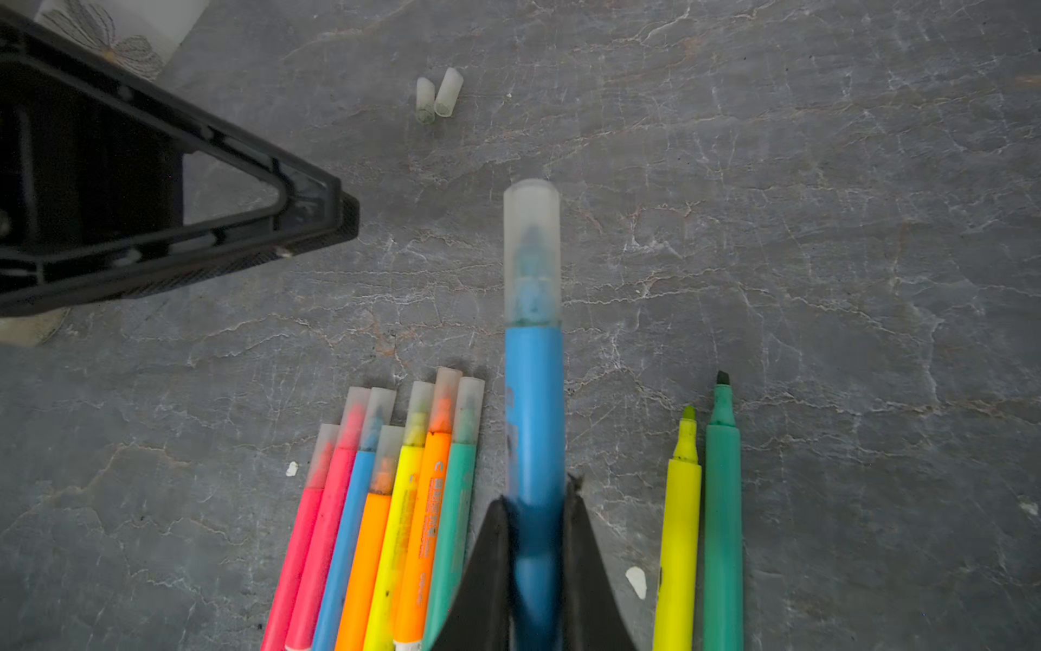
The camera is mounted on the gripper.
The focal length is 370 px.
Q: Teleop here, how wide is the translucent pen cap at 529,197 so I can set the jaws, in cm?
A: 1.5
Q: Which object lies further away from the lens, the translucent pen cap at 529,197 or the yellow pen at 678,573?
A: yellow pen
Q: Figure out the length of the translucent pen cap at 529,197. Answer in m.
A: 0.036
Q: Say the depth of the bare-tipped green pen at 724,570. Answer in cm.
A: 15.9
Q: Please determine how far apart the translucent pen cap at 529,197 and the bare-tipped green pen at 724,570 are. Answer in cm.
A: 16.8
